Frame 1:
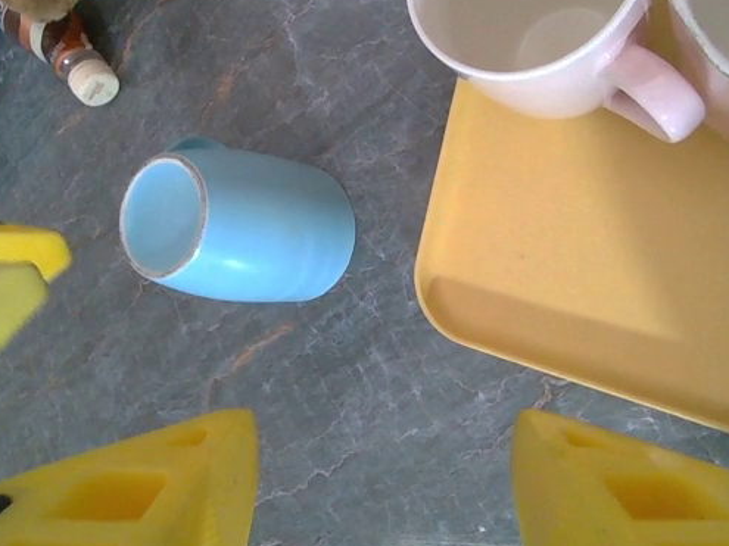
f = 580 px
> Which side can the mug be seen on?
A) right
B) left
B
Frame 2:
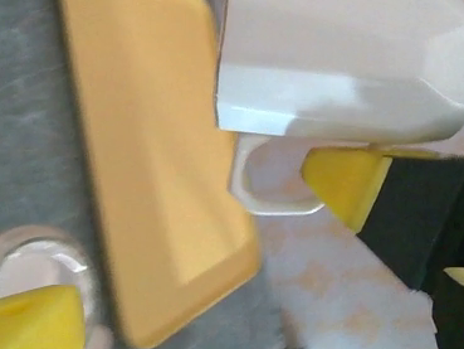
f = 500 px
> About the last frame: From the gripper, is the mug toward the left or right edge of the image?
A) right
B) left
A
